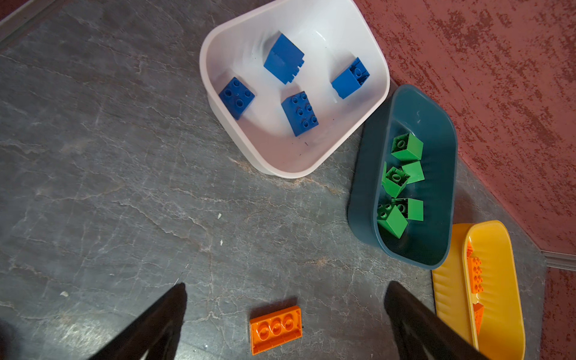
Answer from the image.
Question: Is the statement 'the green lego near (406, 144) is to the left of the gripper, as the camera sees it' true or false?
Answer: false

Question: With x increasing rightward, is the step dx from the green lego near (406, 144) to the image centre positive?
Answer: no

